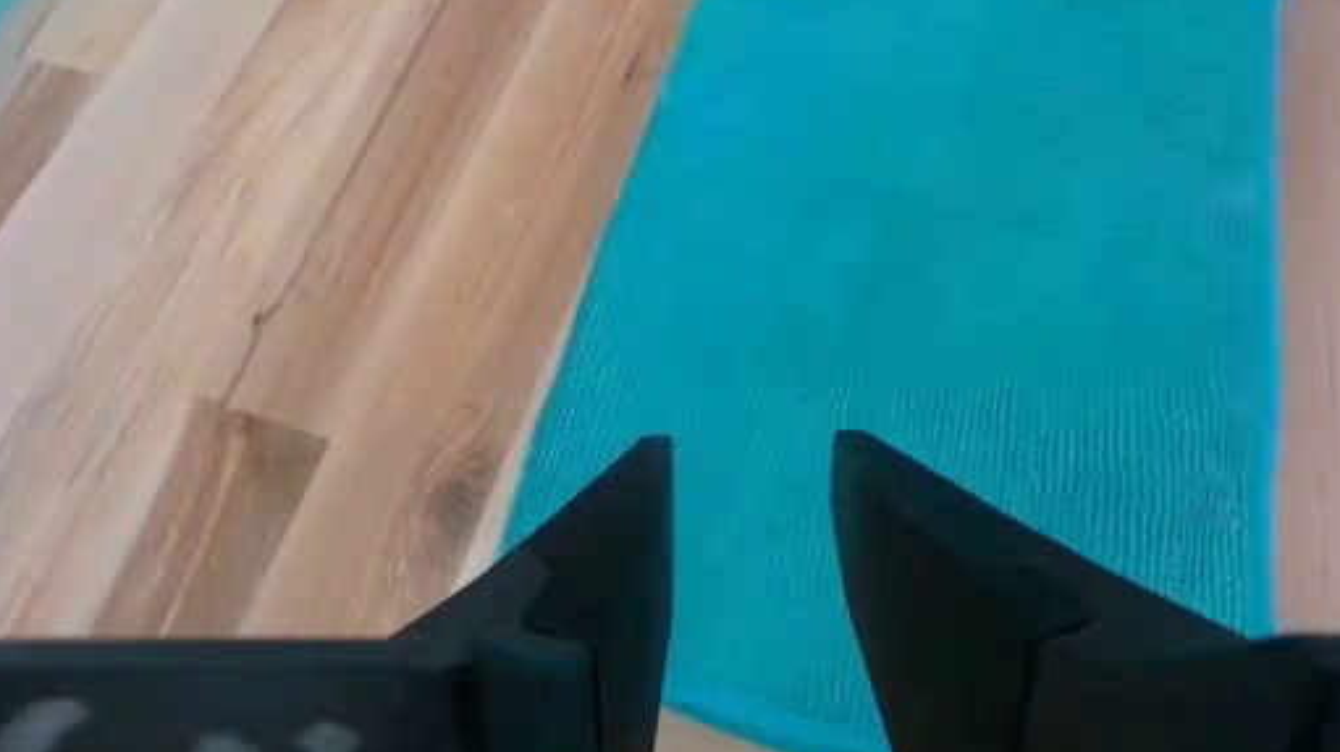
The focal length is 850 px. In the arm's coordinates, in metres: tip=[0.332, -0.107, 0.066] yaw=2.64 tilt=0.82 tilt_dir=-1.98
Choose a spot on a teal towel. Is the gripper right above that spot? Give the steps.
Teal towel: at (937, 252)
Spot straight below the gripper: (755, 576)
Error right in the picture ≈ 0.045 m
Error up in the picture ≈ 0.072 m
Picture right, in the arm's axes = (cos(yaw), sin(yaw)) = (cos(2.64), sin(2.64)) = (-0.877, 0.481)
Picture up, in the arm's axes = (-sin(yaw), cos(yaw)) = (-0.481, -0.877)
Move = error right · picture right + error up · picture up = 0.045 · (-0.877, 0.481) + 0.072 · (-0.481, -0.877) = (-0.074, -0.041) m
New position = tip + move = (0.332, -0.107) + (-0.074, -0.041) = (0.258, -0.148) m
Distance to move = √((-0.074)² + (-0.041)²) = 0.085 m
Lined up (within 0.02 m)? 0.085 ≥ 0.02, so no
